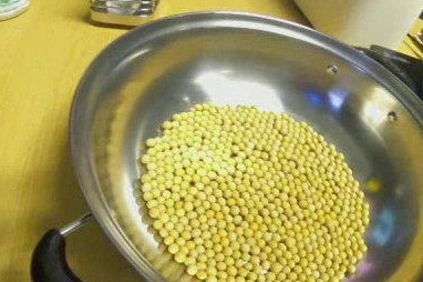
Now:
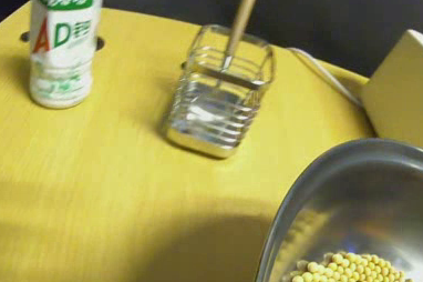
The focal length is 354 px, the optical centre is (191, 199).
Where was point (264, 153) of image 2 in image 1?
hidden
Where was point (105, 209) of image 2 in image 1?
[37, 71]
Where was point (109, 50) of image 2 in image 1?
out of view
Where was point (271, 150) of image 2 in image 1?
hidden
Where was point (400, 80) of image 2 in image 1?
out of view
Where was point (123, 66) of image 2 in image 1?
out of view
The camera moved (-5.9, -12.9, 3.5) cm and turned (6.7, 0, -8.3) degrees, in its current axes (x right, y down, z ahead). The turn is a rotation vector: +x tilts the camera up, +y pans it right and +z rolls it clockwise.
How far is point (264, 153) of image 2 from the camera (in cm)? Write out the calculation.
Same point in image 1: hidden, so can't triangulate
Depth ≈ 36.4 cm
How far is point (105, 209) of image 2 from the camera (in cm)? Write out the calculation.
Same point in image 1: (37, 71)
Lens distortion: too large to triangulate
Depth ≈ 27.1 cm
